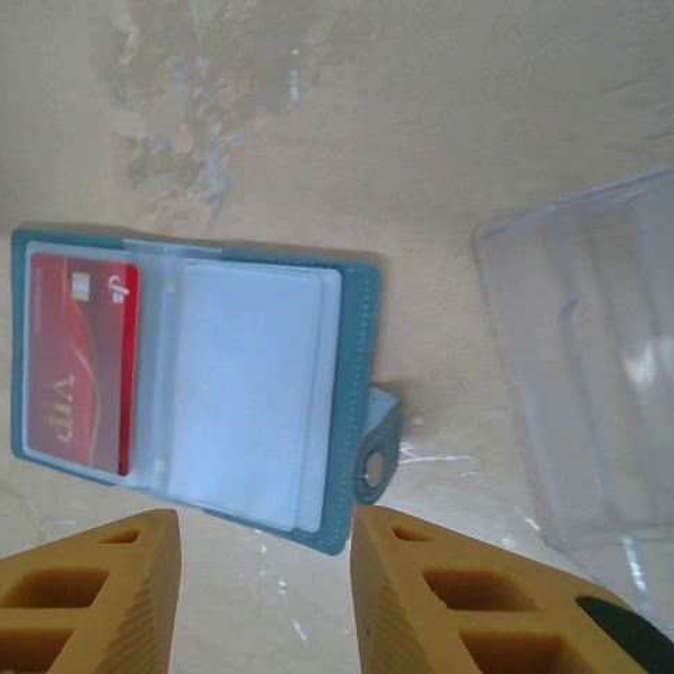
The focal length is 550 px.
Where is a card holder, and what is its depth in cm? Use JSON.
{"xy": [358, 309], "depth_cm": 18.4}
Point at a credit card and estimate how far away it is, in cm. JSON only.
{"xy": [82, 361], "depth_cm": 22.6}
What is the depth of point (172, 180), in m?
0.212
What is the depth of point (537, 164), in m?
0.166
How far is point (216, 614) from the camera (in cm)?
22.7
